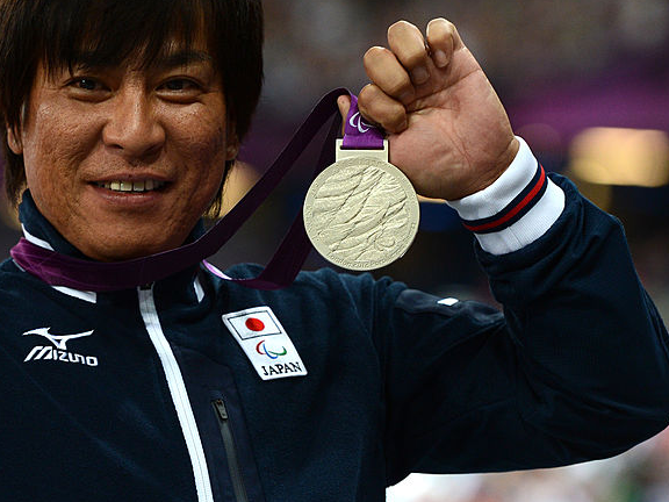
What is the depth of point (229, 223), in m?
3.825
